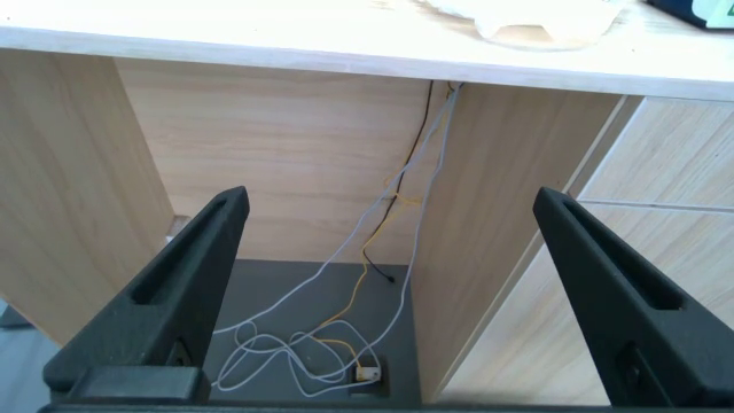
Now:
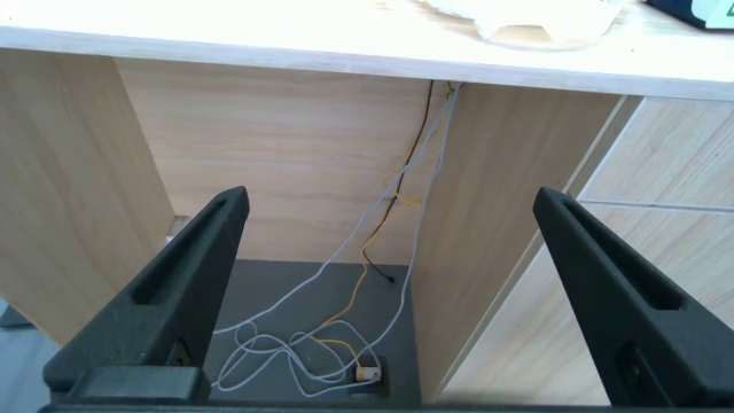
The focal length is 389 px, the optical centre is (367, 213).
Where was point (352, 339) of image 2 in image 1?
[352, 338]
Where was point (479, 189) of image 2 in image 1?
[479, 189]
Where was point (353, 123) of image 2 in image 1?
[353, 123]
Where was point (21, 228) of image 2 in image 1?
[20, 228]
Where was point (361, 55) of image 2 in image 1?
[361, 55]
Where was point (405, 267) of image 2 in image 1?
[405, 267]
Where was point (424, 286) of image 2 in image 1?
[424, 286]
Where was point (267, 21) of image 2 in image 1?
[267, 20]
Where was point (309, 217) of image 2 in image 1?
[308, 217]
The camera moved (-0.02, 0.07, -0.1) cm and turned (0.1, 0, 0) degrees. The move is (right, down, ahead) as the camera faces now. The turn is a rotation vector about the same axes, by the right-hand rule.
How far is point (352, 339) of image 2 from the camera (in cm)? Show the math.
Match in image 1: (352, 338)
Lens distortion: small
Without the rotation = (352, 338) rotated by (-0.1, 0, 0) degrees = (352, 339)
Shift in x = 352 - 352 = 0 px, too small to triangulate
Estimated depth ≈ 115.5 cm
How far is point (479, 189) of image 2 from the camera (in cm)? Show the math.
Match in image 1: (479, 189)
Lens distortion: small
Without the rotation = (479, 189) rotated by (-0.1, 0, 0) degrees = (479, 190)
Shift in y = 190 - 189 = 1 px, too small to triangulate
Estimated depth ≈ 71.0 cm
